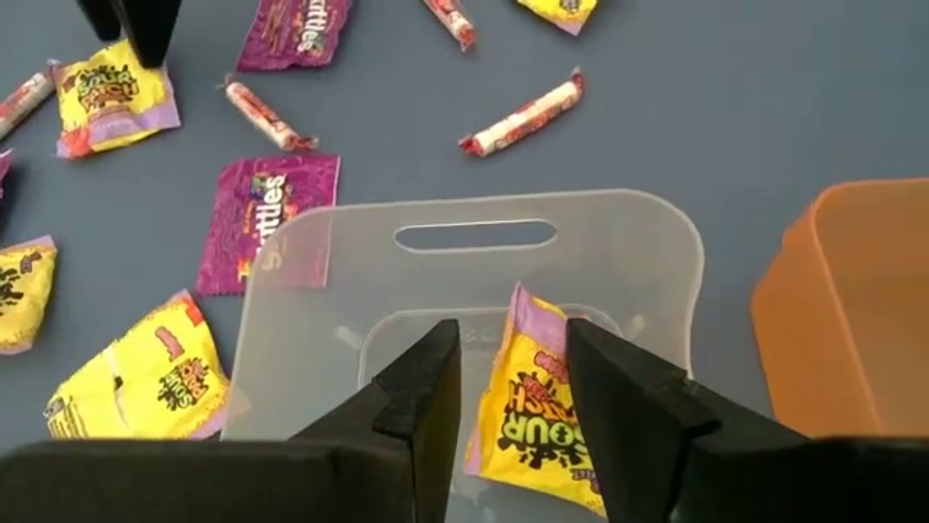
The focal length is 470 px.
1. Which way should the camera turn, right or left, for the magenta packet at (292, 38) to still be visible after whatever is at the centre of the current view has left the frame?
left
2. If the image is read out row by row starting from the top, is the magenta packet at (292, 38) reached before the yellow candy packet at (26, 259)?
yes
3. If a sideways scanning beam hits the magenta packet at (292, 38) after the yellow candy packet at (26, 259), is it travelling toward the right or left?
right
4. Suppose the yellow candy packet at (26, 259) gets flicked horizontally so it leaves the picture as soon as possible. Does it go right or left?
left
